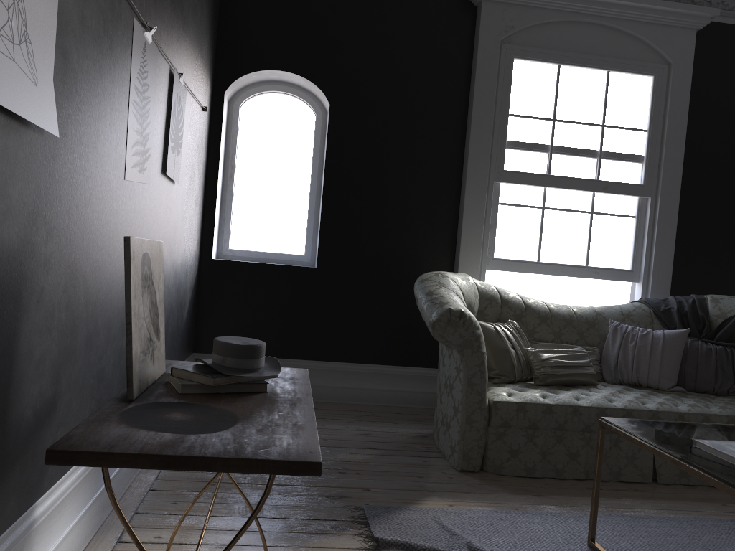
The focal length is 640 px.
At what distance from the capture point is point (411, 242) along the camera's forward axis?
17.1ft

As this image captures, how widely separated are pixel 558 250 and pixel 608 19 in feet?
6.29

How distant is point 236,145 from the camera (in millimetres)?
5310

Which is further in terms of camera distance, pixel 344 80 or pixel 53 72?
pixel 344 80

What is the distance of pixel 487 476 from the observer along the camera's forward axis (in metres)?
3.59

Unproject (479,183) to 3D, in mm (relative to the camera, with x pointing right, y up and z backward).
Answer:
(904, 845, -5123)

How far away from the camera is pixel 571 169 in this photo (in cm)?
527

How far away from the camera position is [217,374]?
6.23ft

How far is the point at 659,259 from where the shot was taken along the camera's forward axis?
17.5 ft

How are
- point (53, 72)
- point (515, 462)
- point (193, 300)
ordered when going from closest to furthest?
1. point (53, 72)
2. point (515, 462)
3. point (193, 300)

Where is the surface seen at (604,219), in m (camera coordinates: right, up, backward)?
(2.00, 0.58, -5.38)

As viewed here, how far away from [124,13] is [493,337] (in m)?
2.84

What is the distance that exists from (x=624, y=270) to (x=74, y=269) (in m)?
4.54

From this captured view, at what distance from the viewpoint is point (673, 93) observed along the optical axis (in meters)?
5.28

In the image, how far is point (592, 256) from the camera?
5.38m

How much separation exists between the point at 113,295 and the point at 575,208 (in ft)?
13.0

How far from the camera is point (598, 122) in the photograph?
17.3 ft

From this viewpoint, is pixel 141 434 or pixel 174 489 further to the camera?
pixel 174 489

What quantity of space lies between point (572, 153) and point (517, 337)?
1864 mm

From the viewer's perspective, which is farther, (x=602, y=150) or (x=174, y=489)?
(x=602, y=150)

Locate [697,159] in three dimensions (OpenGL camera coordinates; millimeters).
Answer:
(2843, 1109, -5485)

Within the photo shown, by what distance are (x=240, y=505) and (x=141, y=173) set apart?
1.58m

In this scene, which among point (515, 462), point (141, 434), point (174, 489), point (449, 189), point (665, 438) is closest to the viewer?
point (141, 434)
